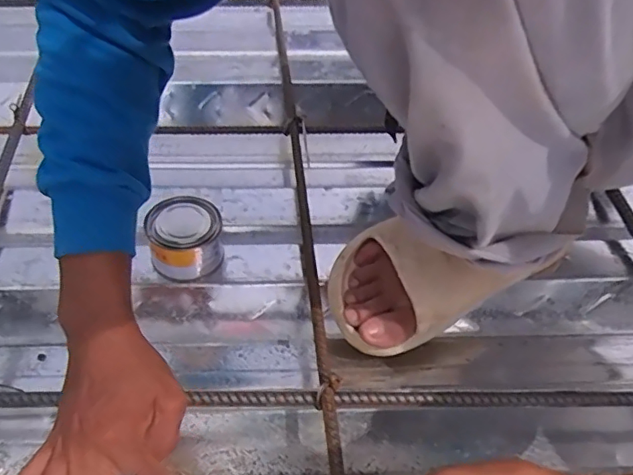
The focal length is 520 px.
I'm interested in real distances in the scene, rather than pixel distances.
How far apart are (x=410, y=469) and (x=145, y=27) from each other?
38.9cm

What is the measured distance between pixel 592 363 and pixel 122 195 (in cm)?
46.8

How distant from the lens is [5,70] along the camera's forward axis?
2.291ft

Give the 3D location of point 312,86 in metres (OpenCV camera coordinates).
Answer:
(-0.009, -0.194, 0.720)

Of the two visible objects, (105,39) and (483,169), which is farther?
(105,39)

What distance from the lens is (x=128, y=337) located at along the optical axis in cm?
33.9

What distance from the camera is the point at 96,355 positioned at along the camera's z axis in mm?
329

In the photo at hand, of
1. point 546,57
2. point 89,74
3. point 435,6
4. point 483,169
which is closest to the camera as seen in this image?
point 435,6

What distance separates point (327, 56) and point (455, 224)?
1.617 ft

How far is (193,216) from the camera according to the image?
19.26 inches

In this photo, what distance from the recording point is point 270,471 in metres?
0.418

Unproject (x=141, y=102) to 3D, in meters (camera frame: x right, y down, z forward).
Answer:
(-0.124, -0.093, 0.369)

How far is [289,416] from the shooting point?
45.2 cm

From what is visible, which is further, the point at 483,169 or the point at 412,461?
the point at 412,461

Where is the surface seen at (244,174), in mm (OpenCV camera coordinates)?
(-95, -77, 673)

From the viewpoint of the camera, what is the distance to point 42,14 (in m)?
0.342

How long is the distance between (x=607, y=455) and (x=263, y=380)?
30.6cm

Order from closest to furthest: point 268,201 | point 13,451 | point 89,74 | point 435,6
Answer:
point 435,6
point 89,74
point 13,451
point 268,201

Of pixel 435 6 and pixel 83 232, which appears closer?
pixel 435 6

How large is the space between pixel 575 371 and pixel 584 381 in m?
0.012

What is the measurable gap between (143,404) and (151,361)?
0.103 feet

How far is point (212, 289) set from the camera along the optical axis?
49.5cm

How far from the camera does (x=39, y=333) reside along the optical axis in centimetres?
47.8
